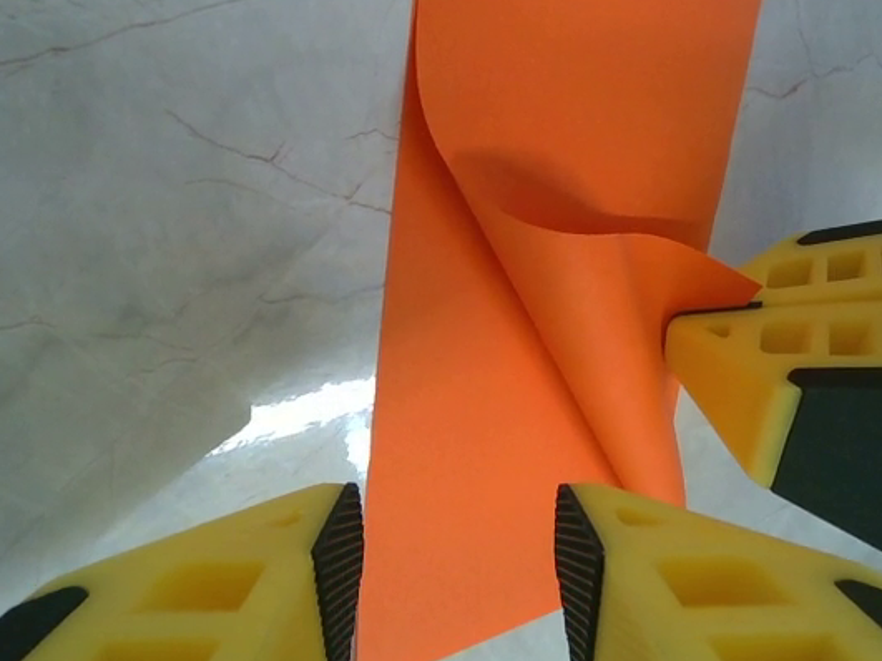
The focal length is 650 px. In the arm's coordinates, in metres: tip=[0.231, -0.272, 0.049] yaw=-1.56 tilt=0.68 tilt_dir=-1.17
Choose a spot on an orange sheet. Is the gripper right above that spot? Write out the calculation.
Orange sheet: at (585, 14)
Where the gripper would land: (347, 433)
Gap right in the picture ≈ 0.054 m
Gap up in the picture ≈ 0.076 m
Picture right, in the arm's axes = (cos(yaw), sin(yaw)) = (cos(-1.56), sin(-1.56)) = (0.011, -1.000)
Picture up, in the arm's axes = (-sin(yaw), cos(yaw)) = (1.000, 0.011)
Move = gap right * picture right + gap up * picture up = 0.054 * (0.011, -1.000) + 0.076 * (1.000, 0.011) = (0.077, -0.053) m
New position = tip + move = (0.231, -0.272) + (0.077, -0.053) = (0.308, -0.325) m
Length of the move = sqrt(0.077^2 + (-0.053)^2) = 0.093 m
Lined up (within 0.02 m)? 0.093 >= 0.02, so no
